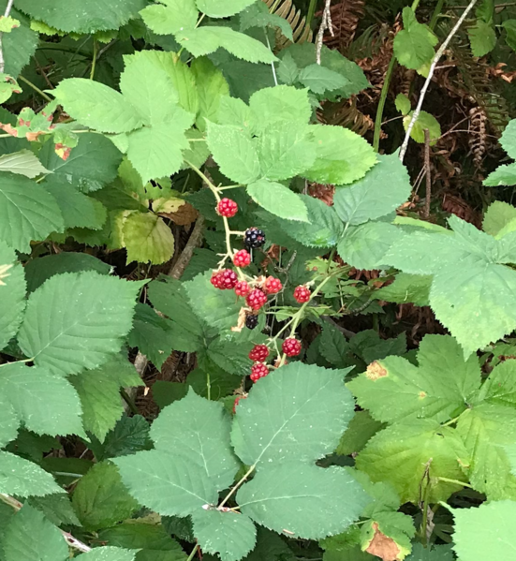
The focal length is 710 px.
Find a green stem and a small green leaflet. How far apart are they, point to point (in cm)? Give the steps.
Green stem: pixel (94, 58), depth ~ 62.1 cm
Small green leaflet: pixel (302, 498), depth ~ 43.4 cm
Difference in the image plane ~ 36.7 cm
Depth difference = 62.1 - 43.4 = 18.7 cm
Straight-line distance = sqrt(difference in the image plane**2 + depth difference**2) = sqrt(36.7**2 + 18.7**2) = 41.2 cm
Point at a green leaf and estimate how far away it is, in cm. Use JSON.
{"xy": [419, 383], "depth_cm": 52.2}
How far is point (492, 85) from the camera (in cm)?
79.9
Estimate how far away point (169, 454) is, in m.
0.45
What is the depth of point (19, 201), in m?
0.52
